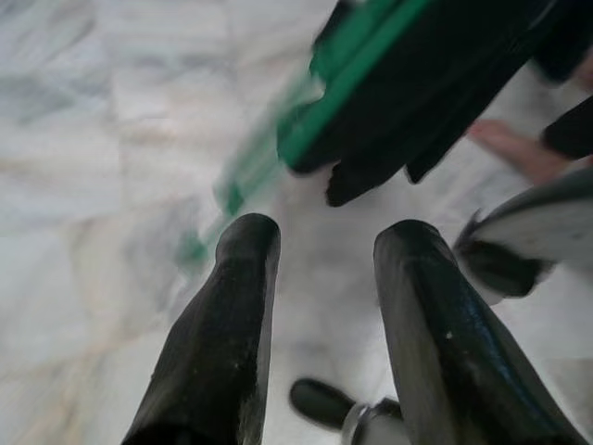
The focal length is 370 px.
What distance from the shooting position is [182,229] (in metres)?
0.736

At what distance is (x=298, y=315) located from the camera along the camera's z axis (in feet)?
2.326

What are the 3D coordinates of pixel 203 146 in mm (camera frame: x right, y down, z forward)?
(-205, -168, 804)

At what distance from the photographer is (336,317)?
71.7cm

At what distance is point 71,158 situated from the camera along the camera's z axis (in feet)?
2.541

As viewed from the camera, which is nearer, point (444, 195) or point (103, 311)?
point (103, 311)

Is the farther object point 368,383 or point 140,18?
point 140,18

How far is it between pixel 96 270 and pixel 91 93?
1.332ft

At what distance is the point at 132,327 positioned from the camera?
666mm

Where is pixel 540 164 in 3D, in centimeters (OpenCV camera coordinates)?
(58.5, -14.7, 89.8)

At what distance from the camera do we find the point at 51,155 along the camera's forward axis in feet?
2.547

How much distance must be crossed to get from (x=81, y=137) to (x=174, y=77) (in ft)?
0.794

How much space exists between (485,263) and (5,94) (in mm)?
988

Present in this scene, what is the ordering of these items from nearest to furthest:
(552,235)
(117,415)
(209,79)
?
(552,235) → (117,415) → (209,79)

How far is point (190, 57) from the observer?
861 millimetres

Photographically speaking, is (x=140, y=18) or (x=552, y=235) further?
(x=140, y=18)

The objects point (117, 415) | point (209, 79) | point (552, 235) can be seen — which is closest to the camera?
point (552, 235)

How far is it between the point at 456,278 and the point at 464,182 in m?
0.864

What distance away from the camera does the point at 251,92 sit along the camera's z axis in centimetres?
85.6

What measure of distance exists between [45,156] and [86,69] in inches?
8.69

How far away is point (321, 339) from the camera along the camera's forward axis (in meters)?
0.700

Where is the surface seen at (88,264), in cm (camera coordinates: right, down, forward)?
(-39.2, 7.4, 69.1)

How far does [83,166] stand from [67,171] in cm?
3.4
